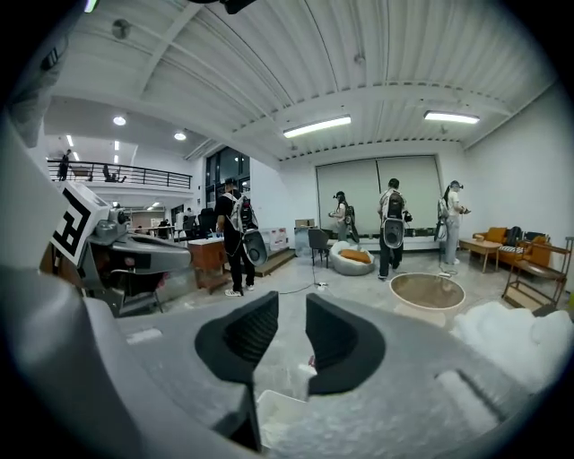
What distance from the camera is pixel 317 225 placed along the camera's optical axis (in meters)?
3.85

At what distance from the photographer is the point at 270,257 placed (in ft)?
10.20

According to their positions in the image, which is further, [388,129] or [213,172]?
[213,172]

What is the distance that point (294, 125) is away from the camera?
2.32 m

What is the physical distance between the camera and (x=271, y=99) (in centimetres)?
164.6

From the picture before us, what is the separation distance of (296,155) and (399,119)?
2.77m

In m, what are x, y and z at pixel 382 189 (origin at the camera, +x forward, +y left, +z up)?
(3.142, -2.426, 0.957)

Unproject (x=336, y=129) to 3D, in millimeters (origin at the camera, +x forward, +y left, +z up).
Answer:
(2482, -987, 2065)

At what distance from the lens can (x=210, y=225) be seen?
123.72 inches

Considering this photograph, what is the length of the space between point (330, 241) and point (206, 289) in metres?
3.05

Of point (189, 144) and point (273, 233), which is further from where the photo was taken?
point (189, 144)

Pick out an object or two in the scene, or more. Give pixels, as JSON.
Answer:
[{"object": "basket", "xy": [273, 408]}]

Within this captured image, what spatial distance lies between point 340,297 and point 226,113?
326.7 cm

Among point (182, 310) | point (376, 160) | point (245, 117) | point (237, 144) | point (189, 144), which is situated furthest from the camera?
point (189, 144)

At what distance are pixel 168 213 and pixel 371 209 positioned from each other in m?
11.09

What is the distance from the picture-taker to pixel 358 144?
3.10 meters

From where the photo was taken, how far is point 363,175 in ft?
10.93

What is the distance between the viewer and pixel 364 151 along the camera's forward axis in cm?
307.2
